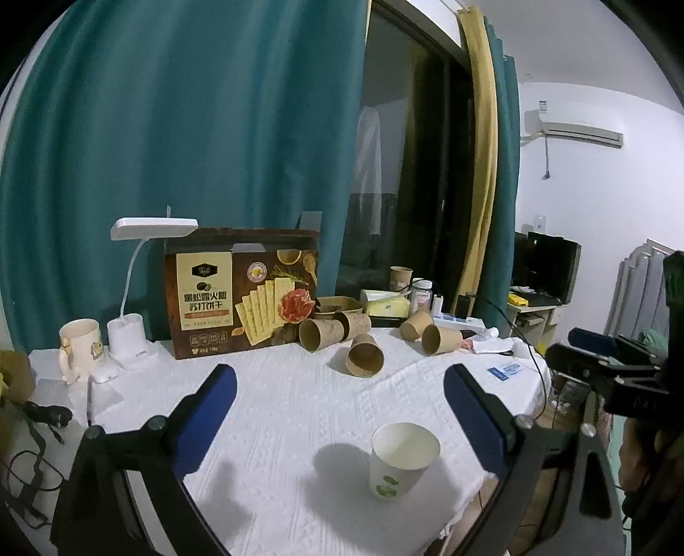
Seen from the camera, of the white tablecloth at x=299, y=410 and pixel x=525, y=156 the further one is pixel x=525, y=156.
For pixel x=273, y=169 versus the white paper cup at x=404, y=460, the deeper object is pixel x=273, y=169.
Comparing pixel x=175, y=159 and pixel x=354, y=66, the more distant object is pixel x=354, y=66.
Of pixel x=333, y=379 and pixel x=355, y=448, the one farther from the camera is pixel x=333, y=379.
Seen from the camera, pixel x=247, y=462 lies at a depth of 0.268 m.
